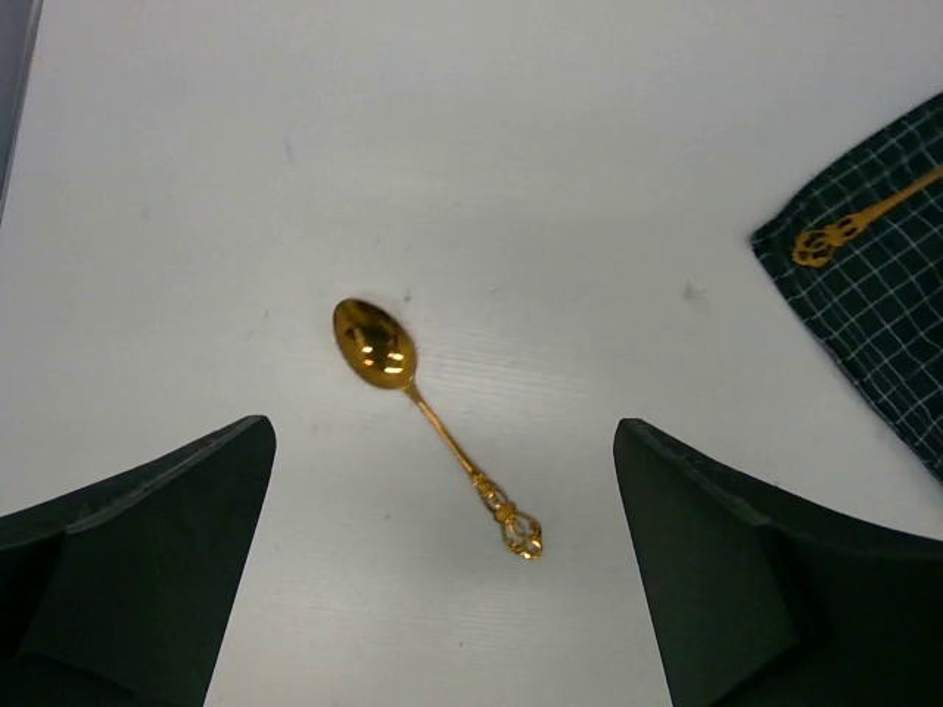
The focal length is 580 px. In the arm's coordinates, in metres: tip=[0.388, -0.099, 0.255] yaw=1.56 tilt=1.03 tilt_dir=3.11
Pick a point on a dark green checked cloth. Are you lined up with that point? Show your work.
Dark green checked cloth: pixel (873, 305)
Where the gripper would land, going straight down: (447, 440)
Error right in the picture ≈ 0.286 m
Error up in the picture ≈ 0.091 m
Picture right, in the arm's axes = (cos(yaw), sin(yaw)) = (cos(1.56), sin(1.56)) = (0.011, 1.000)
Picture up, in the arm's axes = (-sin(yaw), cos(yaw)) = (-1.000, 0.011)
Move = error right × picture right + error up × picture up = 0.286 × (0.011, 1.000) + 0.091 × (-1.000, 0.011) = (-0.088, 0.287) m
Goal = tip + move = (0.388, -0.099) + (-0.088, 0.287) = (0.300, 0.188) m
Length of the move = √((-0.088)² + 0.287²) = 0.300 m
Lined up (within 0.02 m)? 0.300 ≥ 0.02, so no
